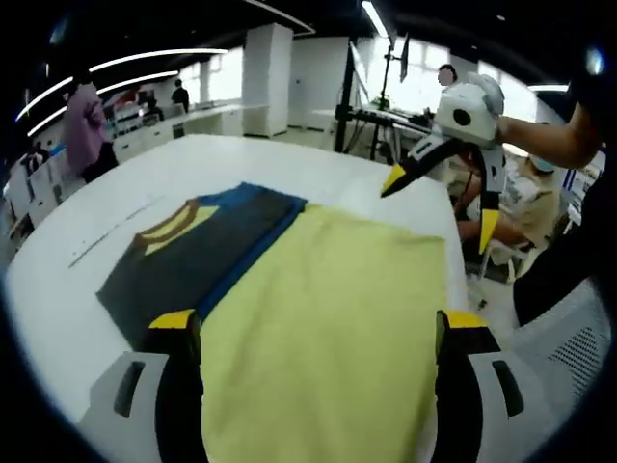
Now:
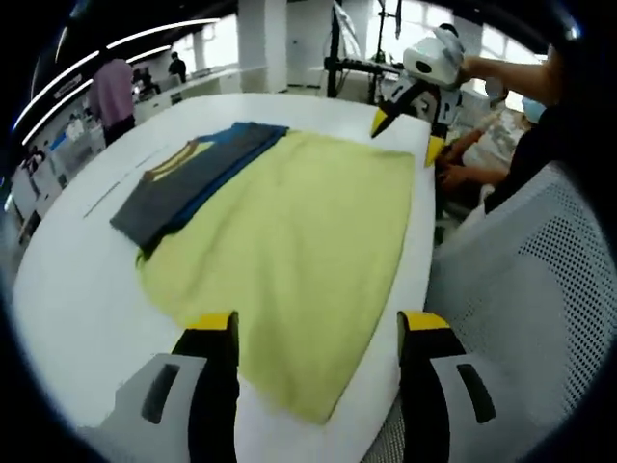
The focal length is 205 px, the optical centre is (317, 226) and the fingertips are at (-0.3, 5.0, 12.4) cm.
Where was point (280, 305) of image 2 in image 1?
[324, 441]
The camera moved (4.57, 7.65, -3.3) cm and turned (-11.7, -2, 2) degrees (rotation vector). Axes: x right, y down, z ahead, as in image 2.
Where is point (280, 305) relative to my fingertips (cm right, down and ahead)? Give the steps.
Match in image 1: (324, 441)
Lens distortion: too large to triangulate
Depth by eye ≈ 15.1 cm
Right of the camera ≈ -2.9 cm
Down from the camera ≈ 6.2 cm
Offset = (right, down, depth) − fingertips = (-2.9, 6.2, 15.1) − (-0.3, 5.0, 12.4) = (-2.6, 1.2, 2.7) cm
Would closing now pinch that exact spot? no
